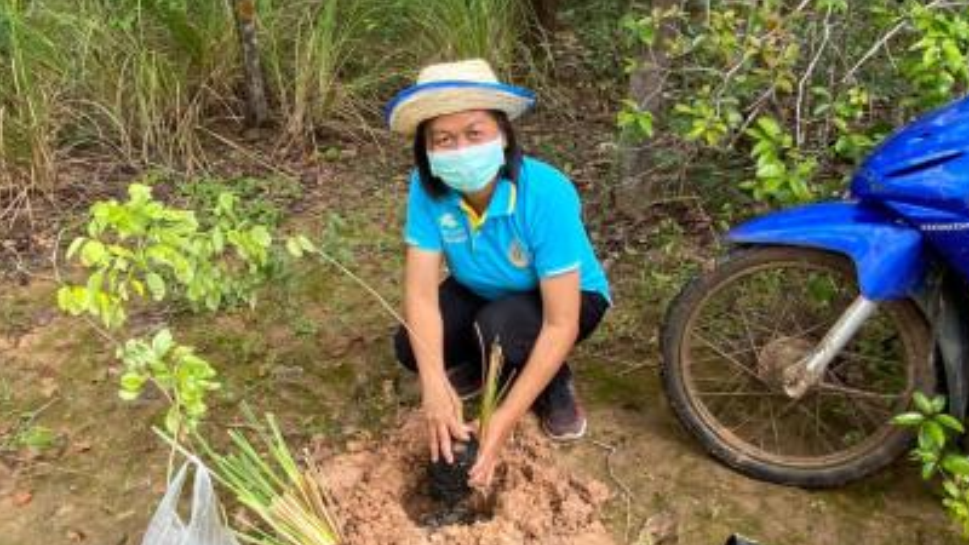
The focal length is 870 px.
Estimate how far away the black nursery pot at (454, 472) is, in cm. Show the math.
Endpoints: (460, 443), (460, 502)
Actual span ≈ 15.1 cm
Apparent span = 502 − 443 = 59 px
Distance = focal length × actual span / apparent span = 870 × 15.1 / 59 = 222.7 cm
